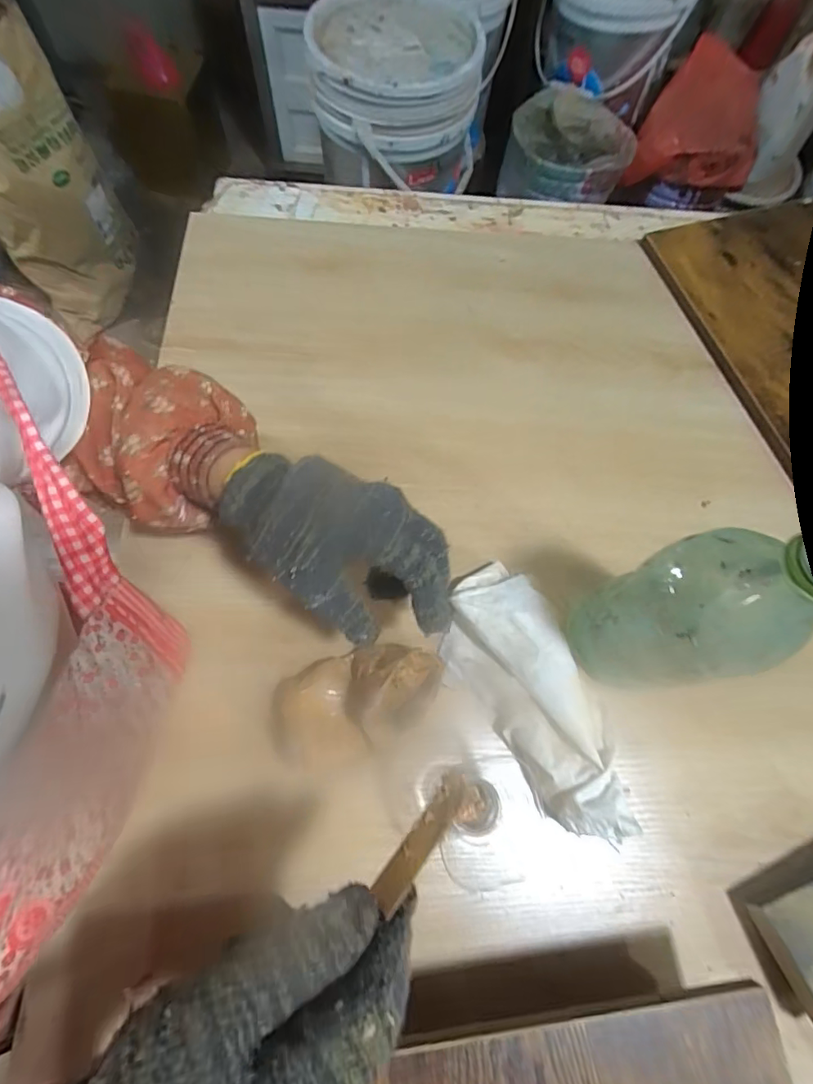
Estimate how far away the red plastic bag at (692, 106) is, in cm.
94.7
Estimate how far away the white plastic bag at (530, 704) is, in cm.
33.4
